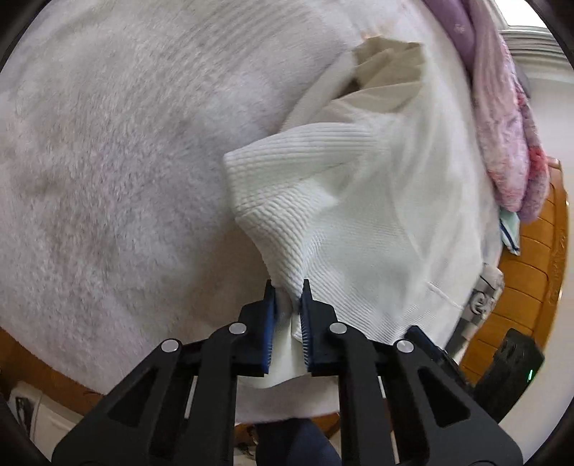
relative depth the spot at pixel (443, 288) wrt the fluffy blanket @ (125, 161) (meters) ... 0.209
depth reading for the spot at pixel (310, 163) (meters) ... 0.122
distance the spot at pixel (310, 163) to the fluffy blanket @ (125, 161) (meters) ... 0.136
